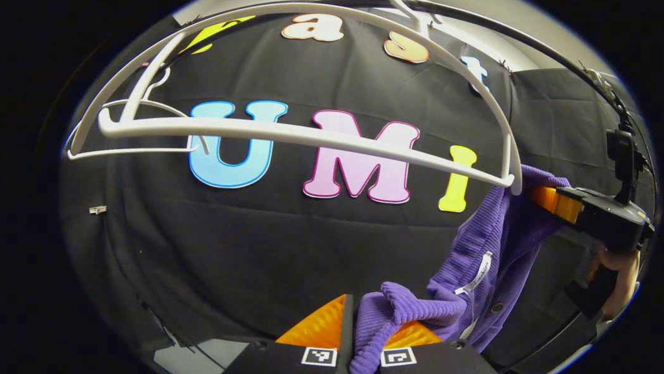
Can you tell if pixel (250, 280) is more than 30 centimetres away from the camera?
yes
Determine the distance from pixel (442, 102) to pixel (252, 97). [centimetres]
63.5 centimetres
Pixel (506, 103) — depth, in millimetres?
611 millimetres
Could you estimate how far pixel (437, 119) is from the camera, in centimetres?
58.3 centimetres
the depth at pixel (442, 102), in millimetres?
584 millimetres
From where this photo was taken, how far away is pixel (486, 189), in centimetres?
61.2 centimetres
